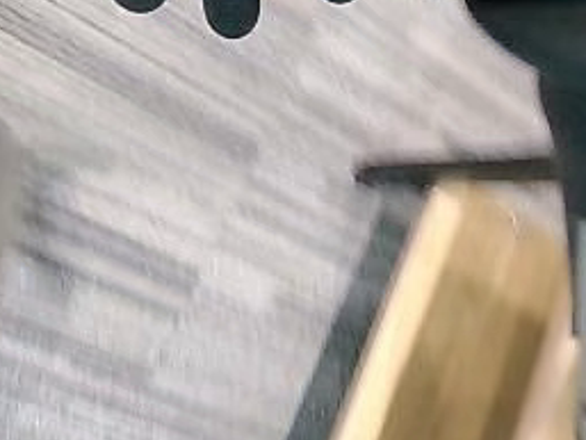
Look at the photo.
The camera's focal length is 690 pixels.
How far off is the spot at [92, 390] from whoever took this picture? roughly 55.5 centimeters
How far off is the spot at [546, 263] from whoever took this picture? roughly 58.8 centimeters
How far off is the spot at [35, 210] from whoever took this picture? roughly 52.3 centimeters
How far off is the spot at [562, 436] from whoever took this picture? roughly 39.7 centimeters
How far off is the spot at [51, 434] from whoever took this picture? roughly 54.5 centimeters
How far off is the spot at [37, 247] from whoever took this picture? roughly 52.7 centimeters
